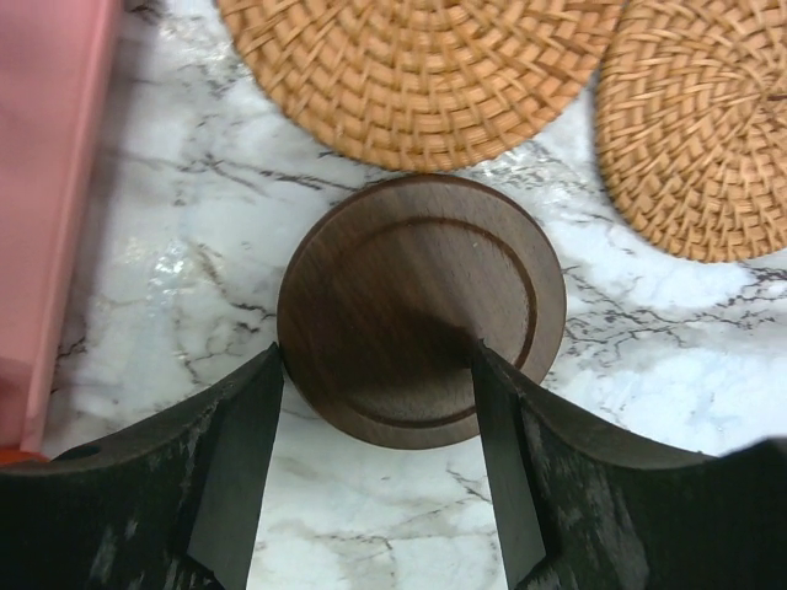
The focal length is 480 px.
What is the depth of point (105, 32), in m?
0.11
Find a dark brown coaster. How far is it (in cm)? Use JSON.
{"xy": [418, 307], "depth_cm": 14.5}
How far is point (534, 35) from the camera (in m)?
0.13
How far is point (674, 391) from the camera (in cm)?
17.6
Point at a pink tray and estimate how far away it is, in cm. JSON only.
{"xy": [49, 184], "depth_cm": 12.6}
